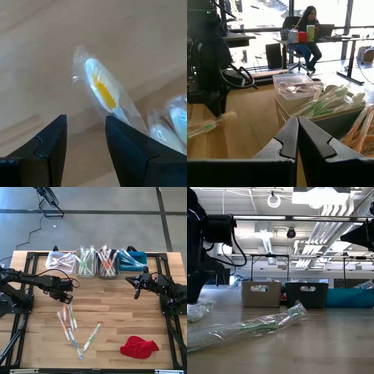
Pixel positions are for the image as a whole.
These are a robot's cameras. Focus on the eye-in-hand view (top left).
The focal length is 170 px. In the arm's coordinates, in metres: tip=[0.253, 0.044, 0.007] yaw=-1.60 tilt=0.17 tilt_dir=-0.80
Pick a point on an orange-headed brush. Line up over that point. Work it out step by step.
Orange-headed brush: at (103, 91)
Going straight down, the gripper lands at: (84, 122)
Error right in the picture ≈ 0.010 m
Error up in the picture ≈ 0.021 m
Picture right, in the arm's axes = (cos(yaw), sin(yaw)) = (cos(-1.60), sin(-1.60)) = (-0.029, -1.000)
Picture up, in the arm's axes = (-sin(yaw), cos(yaw)) = (1.000, -0.029)
Move = error right × picture right + error up × picture up = 0.010 × (-0.029, -1.000) + 0.021 × (1.000, -0.029) = (0.021, -0.011) m
Target = tip + move = (0.253, 0.044) + (0.021, -0.011) = (0.274, 0.033) m
Length of the move = √(0.021² + (-0.011)²) = 0.024 m
Lined up before moving (within 0.02 m)? 0.024 ≥ 0.02, so no
